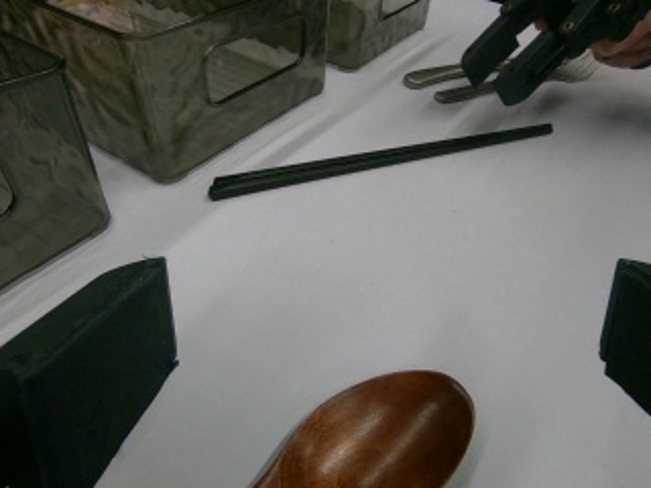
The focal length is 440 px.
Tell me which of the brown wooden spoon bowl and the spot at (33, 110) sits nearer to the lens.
the brown wooden spoon bowl
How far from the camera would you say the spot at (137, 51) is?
around 190 millimeters
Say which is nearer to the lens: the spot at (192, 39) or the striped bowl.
no striped bowl visible
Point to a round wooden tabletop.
no round wooden tabletop in view
